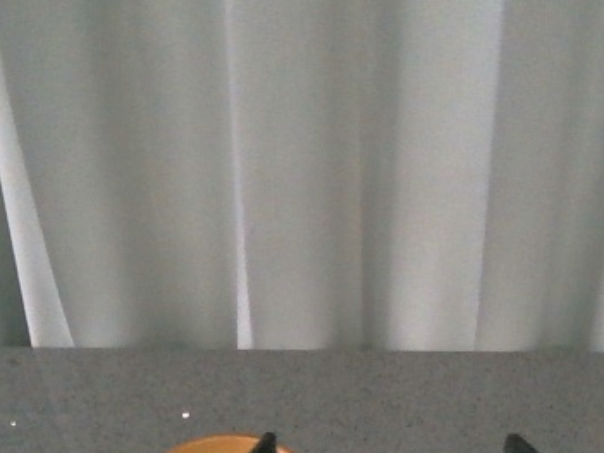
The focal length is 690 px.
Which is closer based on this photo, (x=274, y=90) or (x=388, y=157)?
(x=274, y=90)

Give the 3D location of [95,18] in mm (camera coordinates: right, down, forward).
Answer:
(-157, -157, 542)

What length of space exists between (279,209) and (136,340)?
0.684 feet

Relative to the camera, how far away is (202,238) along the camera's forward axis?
2.098 feet

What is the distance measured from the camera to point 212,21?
548mm

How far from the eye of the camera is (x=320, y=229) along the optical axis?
0.593m

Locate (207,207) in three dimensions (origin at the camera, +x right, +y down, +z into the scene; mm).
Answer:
(-85, -16, 624)

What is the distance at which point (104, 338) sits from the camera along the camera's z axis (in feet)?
2.149

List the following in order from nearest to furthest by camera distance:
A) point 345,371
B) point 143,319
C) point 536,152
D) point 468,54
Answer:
point 468,54 → point 536,152 → point 345,371 → point 143,319

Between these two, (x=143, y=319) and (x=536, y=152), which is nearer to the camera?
(x=536, y=152)

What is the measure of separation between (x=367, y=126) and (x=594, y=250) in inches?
9.23

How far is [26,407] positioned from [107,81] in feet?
0.913

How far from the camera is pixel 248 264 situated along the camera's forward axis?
0.602 meters

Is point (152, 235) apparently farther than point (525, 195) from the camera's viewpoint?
Yes

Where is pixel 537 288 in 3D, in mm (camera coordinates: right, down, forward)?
(213, 56, 610)

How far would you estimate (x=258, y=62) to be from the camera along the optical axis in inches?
20.59

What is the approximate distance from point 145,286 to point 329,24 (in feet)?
0.966

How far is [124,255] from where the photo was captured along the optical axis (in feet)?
2.053

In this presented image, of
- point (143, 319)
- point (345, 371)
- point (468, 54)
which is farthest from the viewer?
point (143, 319)

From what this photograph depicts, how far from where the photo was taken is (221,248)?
2.096 ft

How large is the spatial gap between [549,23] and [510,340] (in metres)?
0.280

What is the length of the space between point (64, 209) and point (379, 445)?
0.326 m

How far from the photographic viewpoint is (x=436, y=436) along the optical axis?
20.50 inches
